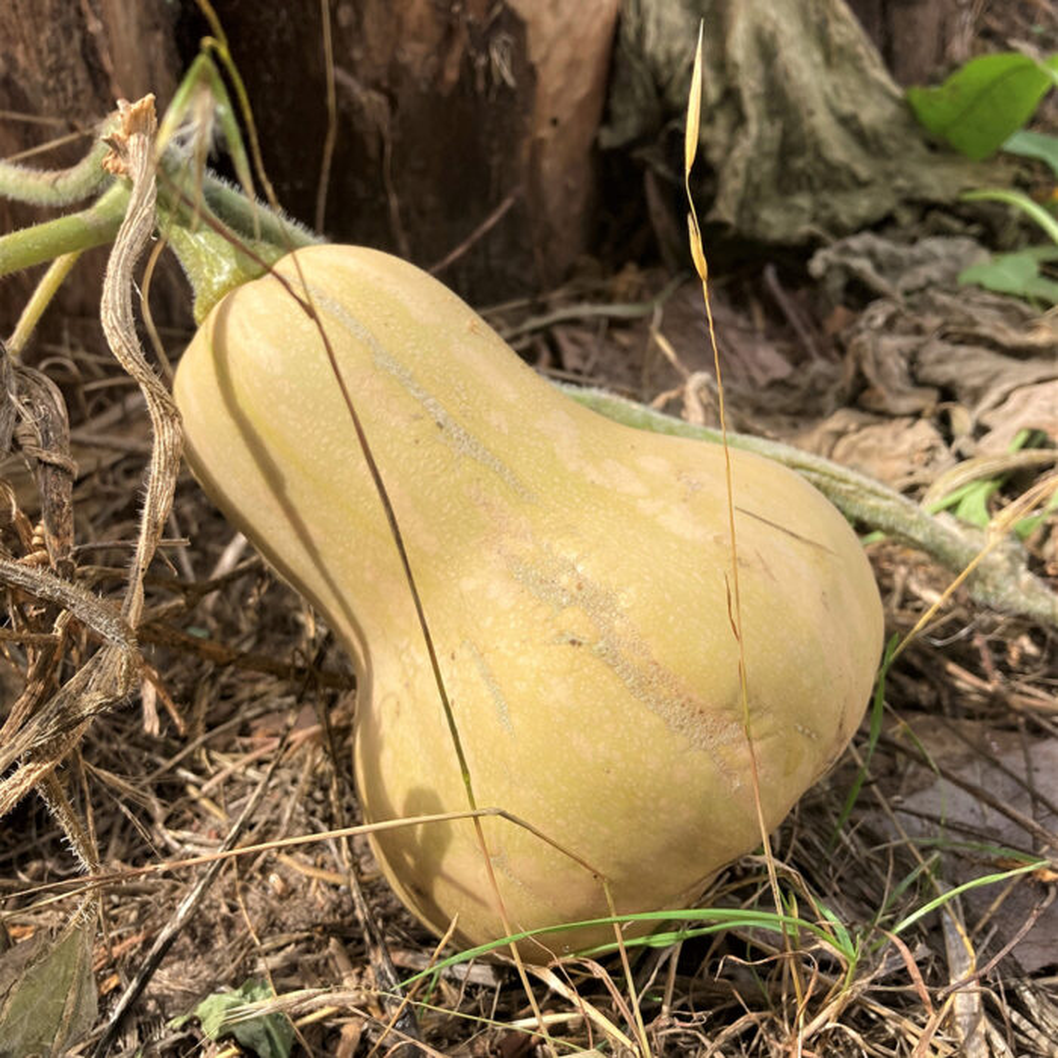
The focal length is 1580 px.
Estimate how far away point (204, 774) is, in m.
0.52
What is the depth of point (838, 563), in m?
0.45
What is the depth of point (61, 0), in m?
0.57
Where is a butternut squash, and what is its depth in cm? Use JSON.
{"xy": [526, 597], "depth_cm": 42.8}
